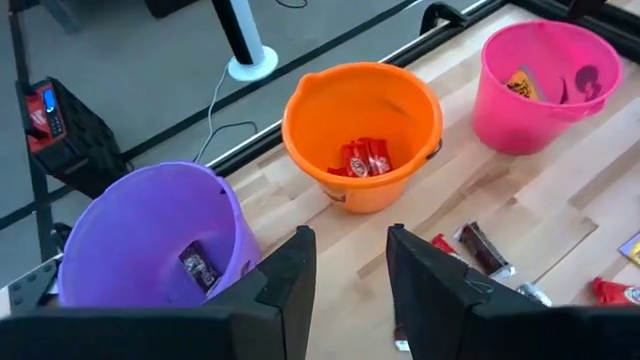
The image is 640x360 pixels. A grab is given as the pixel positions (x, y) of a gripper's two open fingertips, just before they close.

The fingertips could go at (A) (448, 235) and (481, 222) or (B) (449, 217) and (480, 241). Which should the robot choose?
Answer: A

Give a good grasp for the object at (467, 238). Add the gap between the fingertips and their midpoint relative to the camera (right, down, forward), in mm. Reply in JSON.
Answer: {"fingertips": [[457, 224], [511, 283]], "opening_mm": 85, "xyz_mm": [190, 82, 382]}

